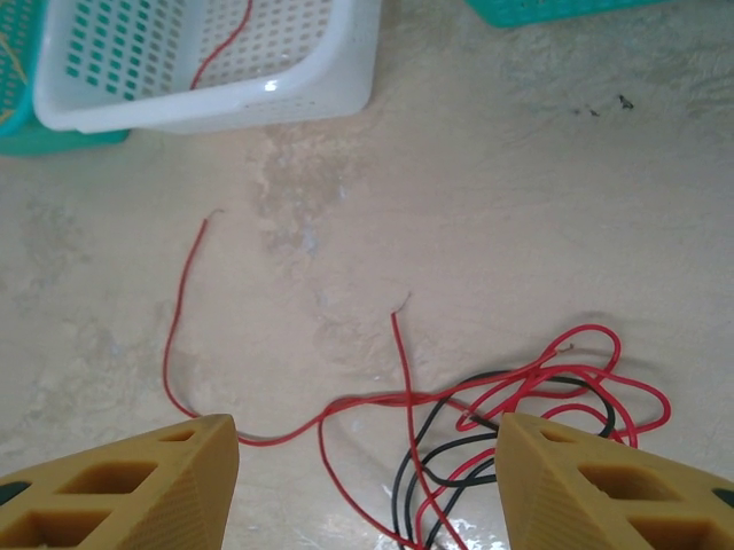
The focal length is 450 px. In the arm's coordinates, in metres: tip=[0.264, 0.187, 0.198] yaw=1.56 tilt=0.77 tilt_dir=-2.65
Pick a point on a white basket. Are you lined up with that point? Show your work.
White basket: pixel (120, 60)
Going straight down, the gripper lands at: (503, 389)
Offset right in the picture ≈ -0.281 m
Offset up in the picture ≈ 0.256 m
Picture right, in the arm's axes = (cos(yaw), sin(yaw)) = (cos(1.56), sin(1.56)) = (0.011, 1.000)
Picture up, in the arm's axes = (-sin(yaw), cos(yaw)) = (-1.000, 0.011)
Move = offset right · picture right + offset up · picture up = -0.281 · (0.011, 1.000) + 0.256 · (-1.000, 0.011) = (-0.259, -0.278) m
Target = tip + move = (0.264, 0.187) + (-0.259, -0.278) = (0.005, -0.091) m
Distance to move = √((-0.259)² + (-0.278)²) = 0.380 m
Lined up (within 0.02 m)? 0.380 ≥ 0.02, so no
